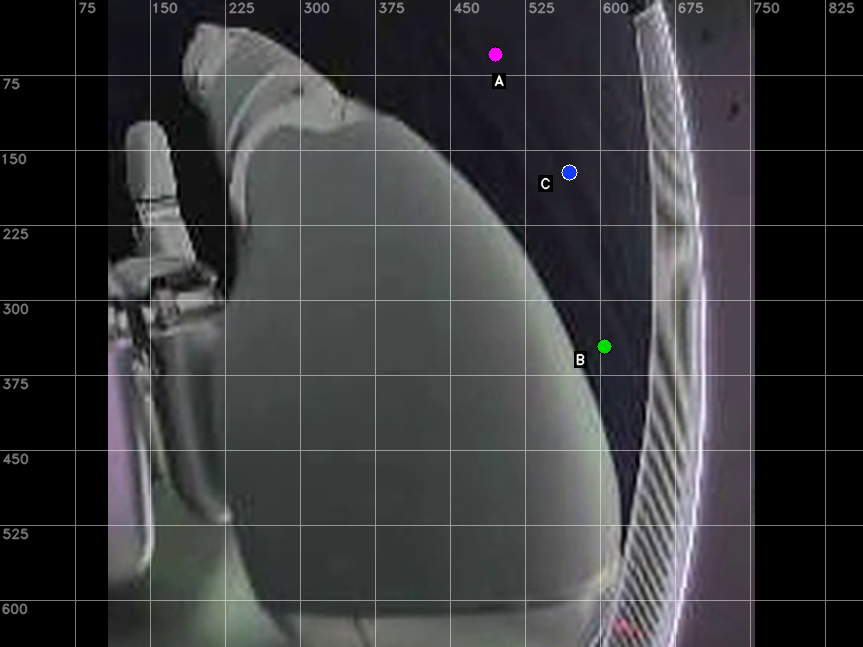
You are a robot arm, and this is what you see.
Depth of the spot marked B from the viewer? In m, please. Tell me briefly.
The camera is 1.4 m from the spot marked B.
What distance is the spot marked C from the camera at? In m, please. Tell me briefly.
1.3 m.
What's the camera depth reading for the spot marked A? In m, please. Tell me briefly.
I'd say 1.2 m.
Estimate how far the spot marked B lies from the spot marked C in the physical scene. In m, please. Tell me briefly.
About 0.4 m apart.
